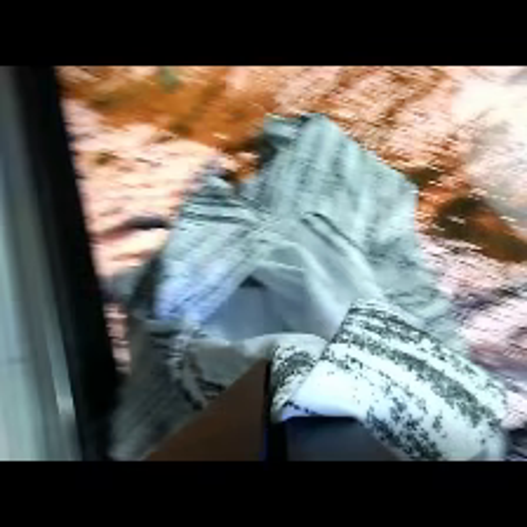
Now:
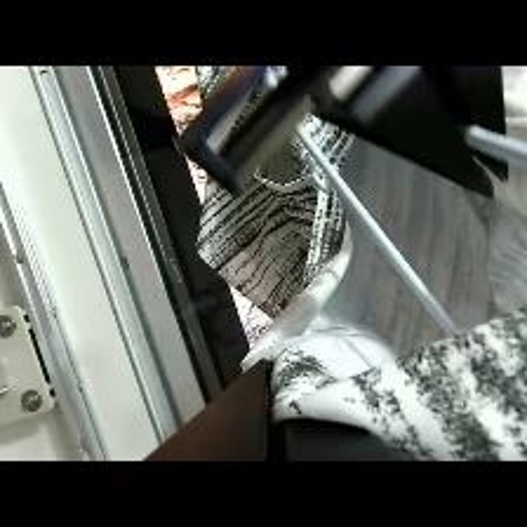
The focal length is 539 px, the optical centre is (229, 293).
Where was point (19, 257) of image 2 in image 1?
out of view
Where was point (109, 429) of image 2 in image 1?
out of view
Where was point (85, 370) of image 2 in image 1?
out of view
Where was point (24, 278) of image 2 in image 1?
out of view
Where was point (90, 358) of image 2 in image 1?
out of view
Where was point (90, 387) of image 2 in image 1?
out of view
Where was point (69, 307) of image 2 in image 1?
out of view
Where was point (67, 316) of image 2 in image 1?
out of view
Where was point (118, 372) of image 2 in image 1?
out of view
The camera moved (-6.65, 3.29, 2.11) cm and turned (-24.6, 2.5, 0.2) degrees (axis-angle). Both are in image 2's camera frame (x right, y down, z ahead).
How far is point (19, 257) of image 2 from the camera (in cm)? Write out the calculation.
Same point in image 1: out of view, so can't triangulate
Depth ≈ 44.4 cm
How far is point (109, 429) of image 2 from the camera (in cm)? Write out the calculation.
Same point in image 1: out of view, so can't triangulate
Depth ≈ 46.0 cm
